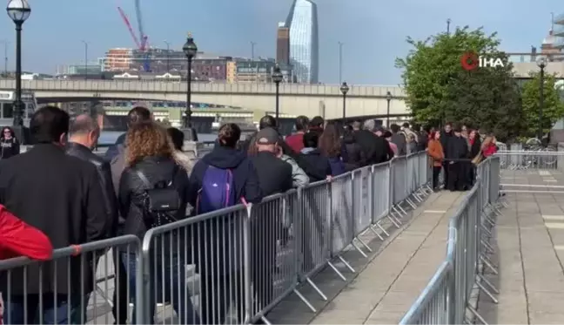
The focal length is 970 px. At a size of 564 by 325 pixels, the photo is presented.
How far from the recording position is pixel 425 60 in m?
69.5

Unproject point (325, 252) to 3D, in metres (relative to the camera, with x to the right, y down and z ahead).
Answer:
(0.50, 1.01, 10.98)

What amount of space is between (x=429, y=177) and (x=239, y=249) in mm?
18611

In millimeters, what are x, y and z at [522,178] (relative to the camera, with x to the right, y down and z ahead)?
(8062, 525, 32625)

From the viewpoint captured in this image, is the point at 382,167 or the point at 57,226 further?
the point at 382,167

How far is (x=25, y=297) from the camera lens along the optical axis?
4.69 metres

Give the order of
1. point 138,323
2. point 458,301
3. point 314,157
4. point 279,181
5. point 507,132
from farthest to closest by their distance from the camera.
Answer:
point 507,132
point 314,157
point 279,181
point 458,301
point 138,323

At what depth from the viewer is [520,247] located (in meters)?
14.4

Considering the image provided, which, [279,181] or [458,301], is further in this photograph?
[279,181]

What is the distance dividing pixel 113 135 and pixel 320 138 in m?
58.3

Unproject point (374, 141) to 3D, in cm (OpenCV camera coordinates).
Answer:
(172, -39, 1808)

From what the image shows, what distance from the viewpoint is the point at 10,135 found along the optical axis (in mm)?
27328

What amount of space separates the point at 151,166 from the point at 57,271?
7.03 feet

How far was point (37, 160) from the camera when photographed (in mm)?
5578

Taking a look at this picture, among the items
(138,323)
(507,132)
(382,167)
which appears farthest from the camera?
(507,132)

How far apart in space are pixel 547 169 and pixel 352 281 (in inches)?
1114

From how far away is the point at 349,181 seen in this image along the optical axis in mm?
12539

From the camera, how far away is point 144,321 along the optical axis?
5609 mm

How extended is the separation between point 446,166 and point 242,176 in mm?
18509

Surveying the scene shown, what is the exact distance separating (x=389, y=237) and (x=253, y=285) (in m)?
7.66

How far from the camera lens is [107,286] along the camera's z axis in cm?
568

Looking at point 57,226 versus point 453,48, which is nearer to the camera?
point 57,226

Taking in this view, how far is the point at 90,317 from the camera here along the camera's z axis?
5.80 metres
